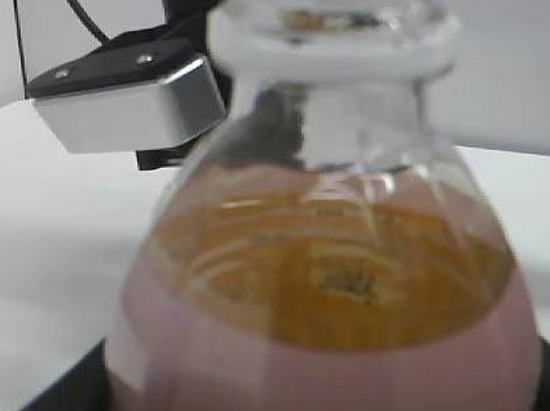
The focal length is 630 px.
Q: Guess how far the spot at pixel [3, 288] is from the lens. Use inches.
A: 15.1 inches.
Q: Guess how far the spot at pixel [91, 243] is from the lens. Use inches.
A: 16.9 inches.
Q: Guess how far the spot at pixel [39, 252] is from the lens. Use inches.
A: 16.5 inches.
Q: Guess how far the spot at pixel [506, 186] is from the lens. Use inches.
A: 20.7 inches.
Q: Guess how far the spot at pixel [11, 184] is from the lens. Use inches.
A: 20.2 inches.
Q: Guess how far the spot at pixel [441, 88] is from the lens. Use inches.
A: 23.9 inches.
